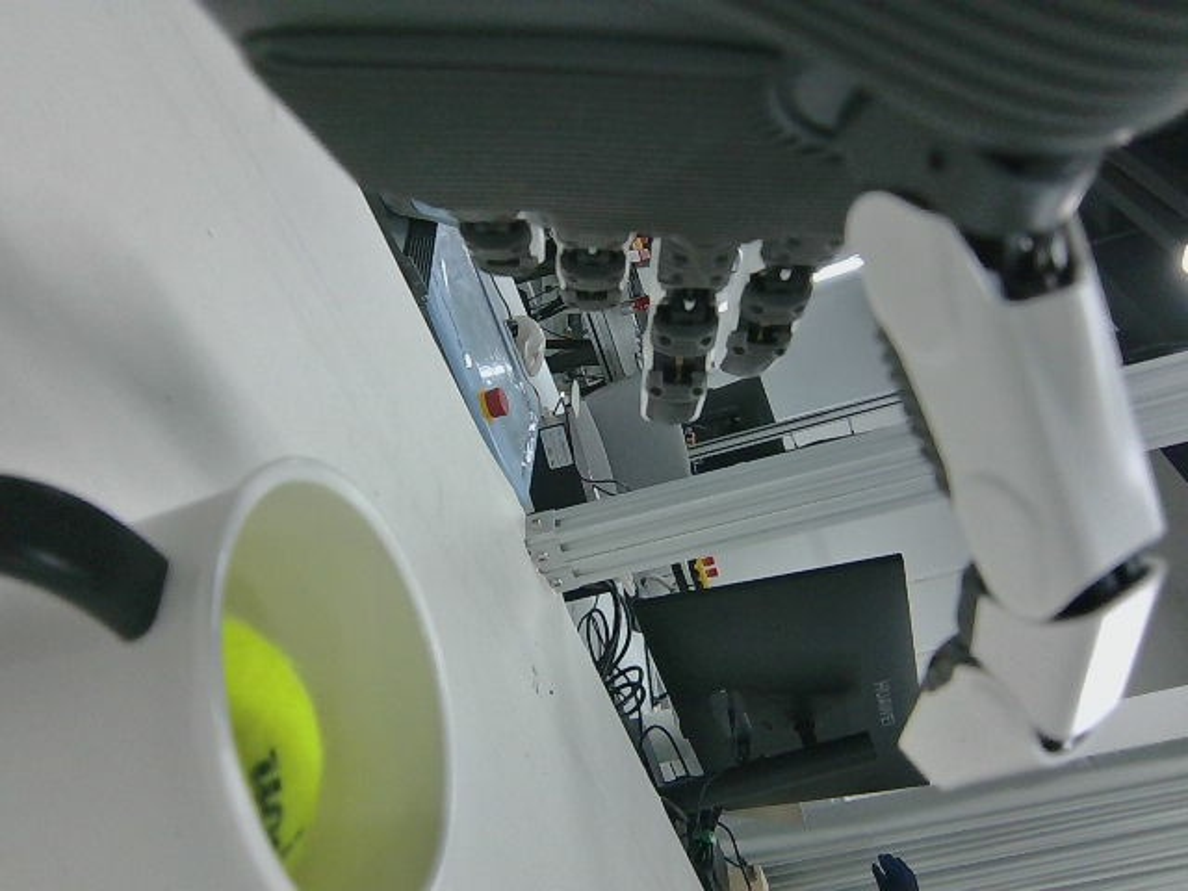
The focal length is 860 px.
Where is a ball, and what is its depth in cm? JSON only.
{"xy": [270, 745], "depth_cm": 20.3}
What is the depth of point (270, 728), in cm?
20.5
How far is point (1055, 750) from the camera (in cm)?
12.7
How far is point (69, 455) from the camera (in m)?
0.235
